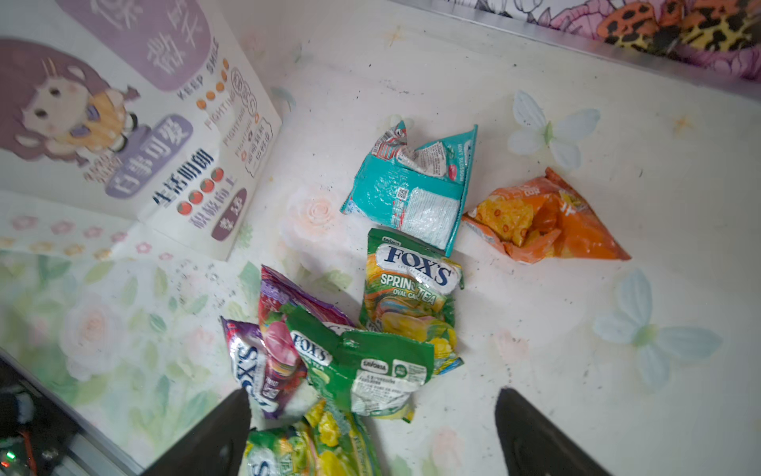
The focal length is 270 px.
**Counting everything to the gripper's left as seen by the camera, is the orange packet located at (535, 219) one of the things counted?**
no

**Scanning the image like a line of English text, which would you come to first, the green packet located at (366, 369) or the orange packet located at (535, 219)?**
the green packet

